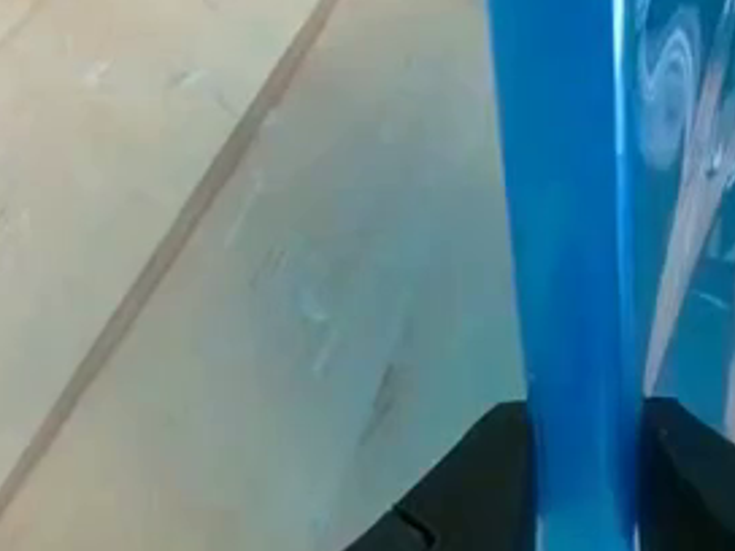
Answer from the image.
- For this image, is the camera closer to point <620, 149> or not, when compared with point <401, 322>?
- yes
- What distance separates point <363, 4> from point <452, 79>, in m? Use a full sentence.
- Point <363, 4> and point <452, 79> sit about 0.025m from each other.
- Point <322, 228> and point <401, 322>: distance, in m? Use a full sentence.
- The estimated distance from point <401, 322> to point <322, 228> is 0.022m.
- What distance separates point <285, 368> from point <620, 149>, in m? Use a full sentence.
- The 3D distance between point <285, 368> and point <620, 149> comes to 0.081m.
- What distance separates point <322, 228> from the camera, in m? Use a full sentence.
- The distance between the lens and point <322, 228> is 0.156m.
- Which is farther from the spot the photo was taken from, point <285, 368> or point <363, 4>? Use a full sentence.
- Of point <285, 368> and point <363, 4>, the one farther from the camera is point <363, 4>.
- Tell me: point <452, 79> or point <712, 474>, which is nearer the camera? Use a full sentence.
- Weighing point <452, 79> against point <712, 474> for camera distance, the nearer is point <712, 474>.
